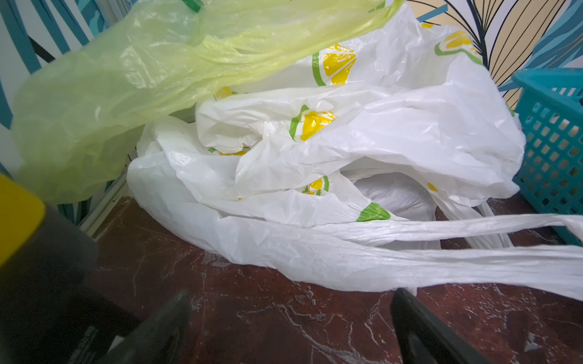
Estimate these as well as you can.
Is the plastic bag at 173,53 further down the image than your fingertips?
no
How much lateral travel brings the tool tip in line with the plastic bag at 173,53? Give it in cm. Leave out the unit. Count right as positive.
-9
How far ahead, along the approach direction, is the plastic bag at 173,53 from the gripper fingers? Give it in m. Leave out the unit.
0.12
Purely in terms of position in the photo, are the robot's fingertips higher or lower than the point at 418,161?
lower
